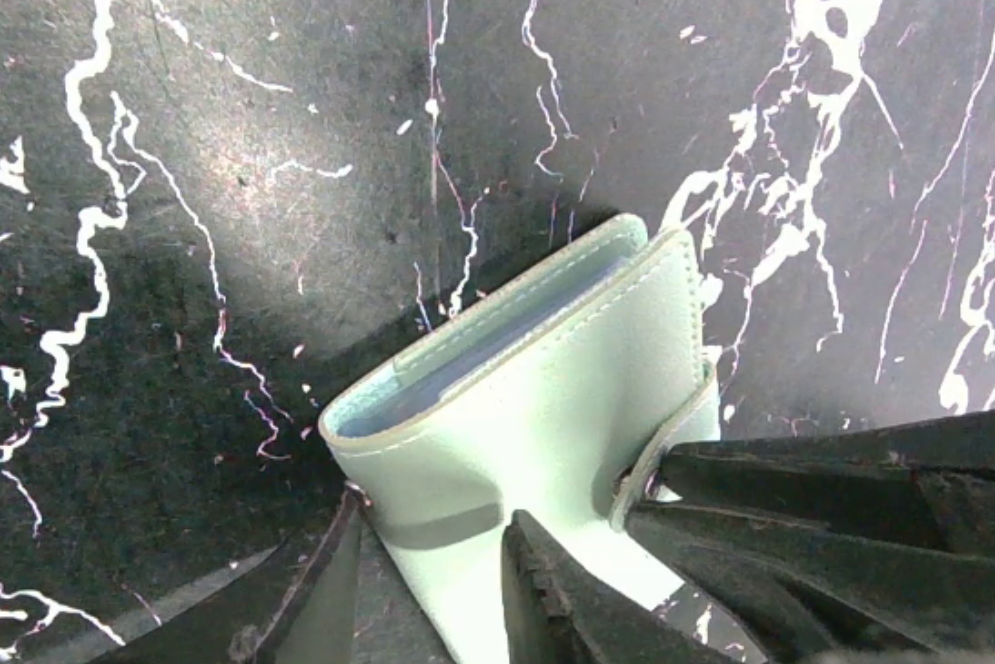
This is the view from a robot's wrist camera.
Distance from the fingertips to the teal card holder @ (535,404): 3 centimeters.
